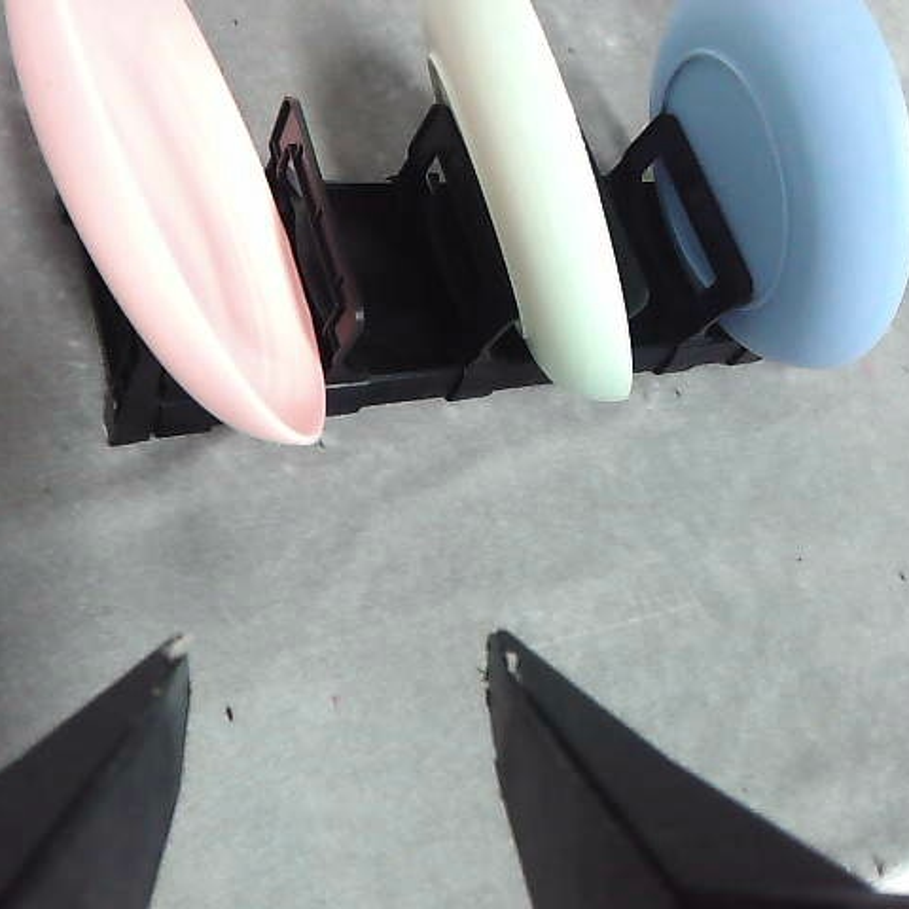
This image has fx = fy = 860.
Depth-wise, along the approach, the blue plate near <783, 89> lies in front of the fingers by 0.266 metres.
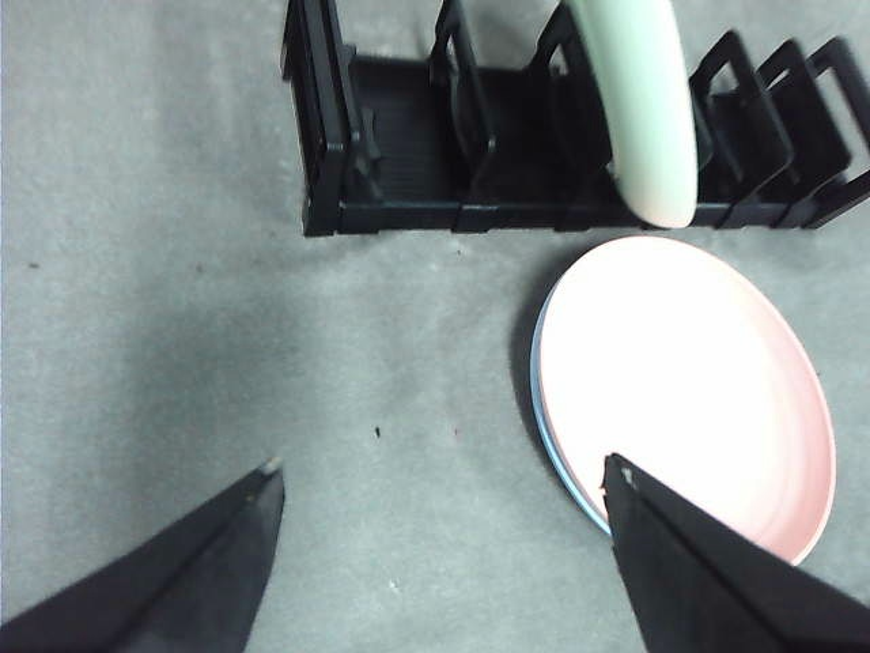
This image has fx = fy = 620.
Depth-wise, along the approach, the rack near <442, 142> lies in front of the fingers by 0.299 metres.
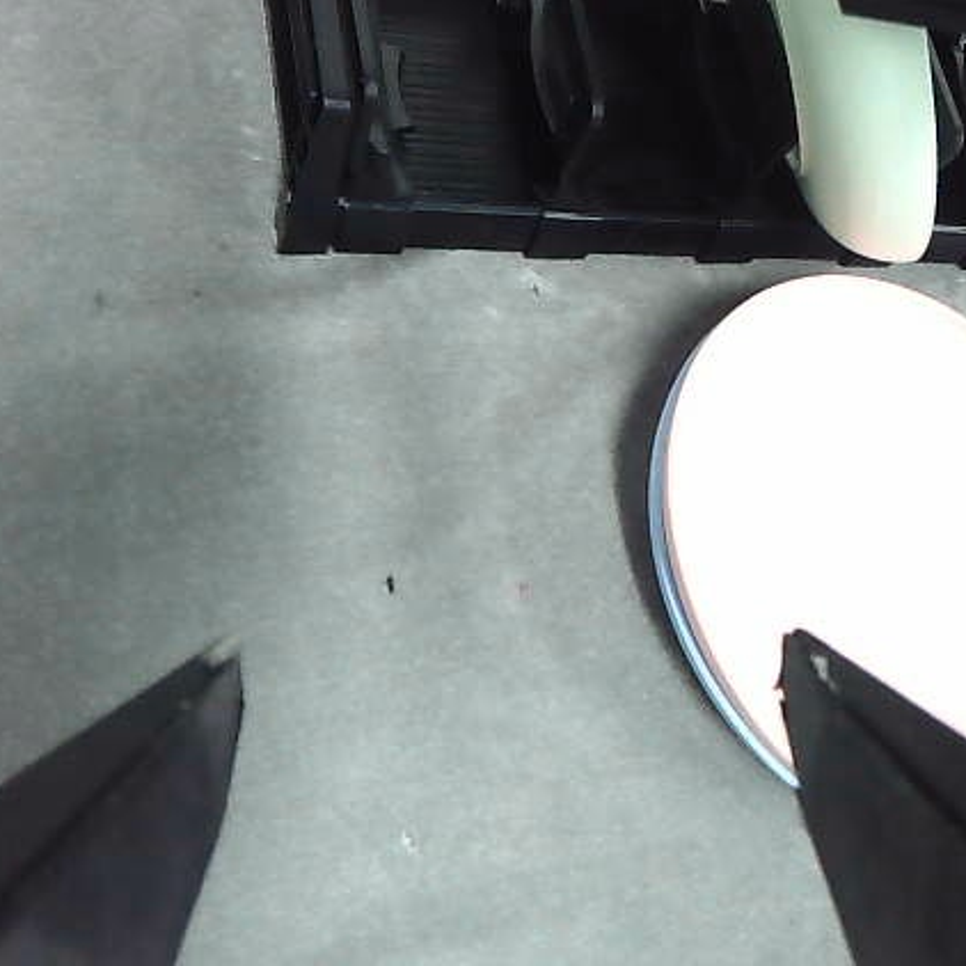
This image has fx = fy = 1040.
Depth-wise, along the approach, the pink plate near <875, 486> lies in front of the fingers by 0.258 metres.
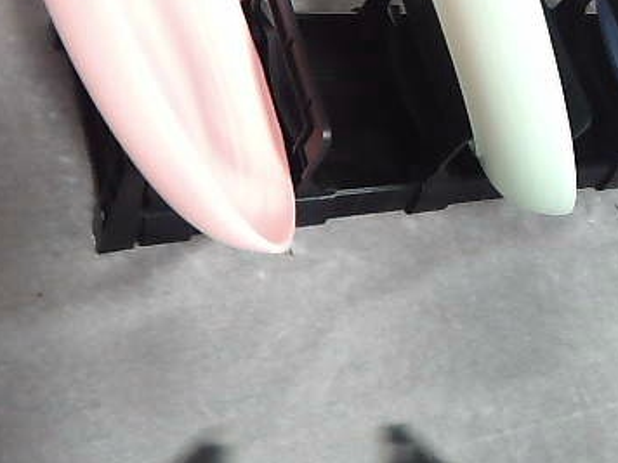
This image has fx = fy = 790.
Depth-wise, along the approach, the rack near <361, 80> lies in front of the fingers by 0.326 metres.
